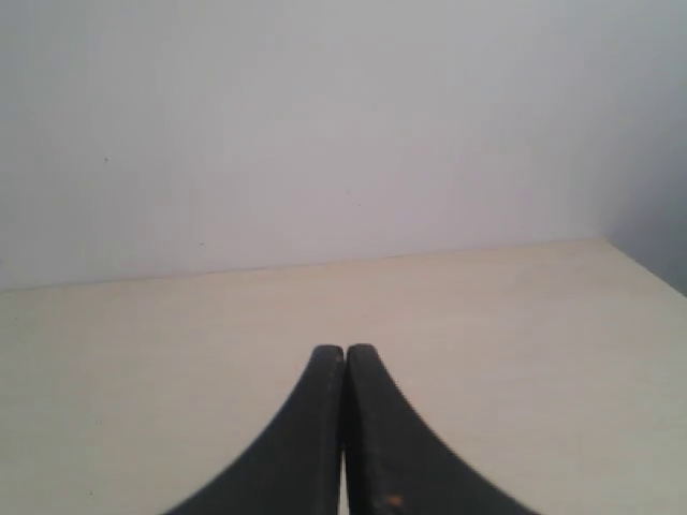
Q1. Distance of the spot at <125, 423> from the lens, in inches?
A1. 16.7

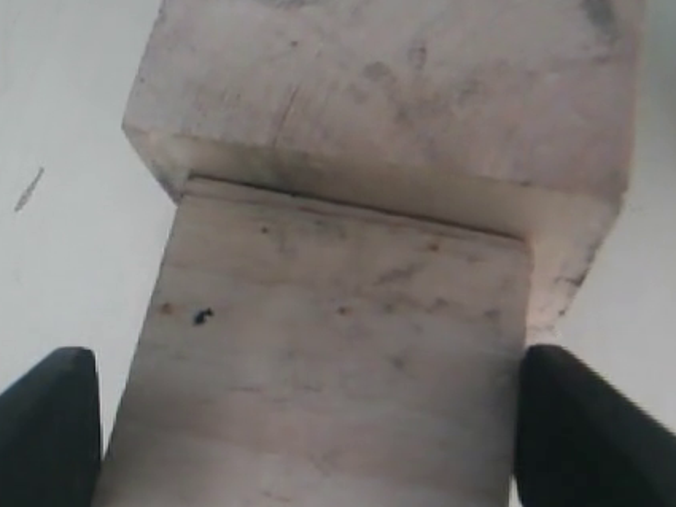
Q2. Distance of the largest cube at pixel <419, 11> from the lens, in inches?
A2. 4.6

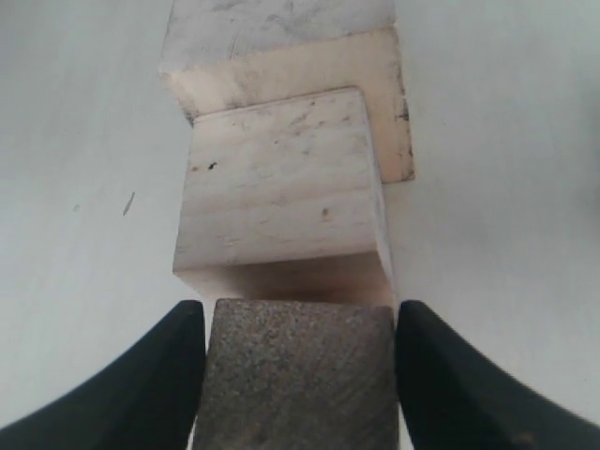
Q3. Distance of the largest cube at pixel <282, 37> from the lens, in inches?
A3. 5.3

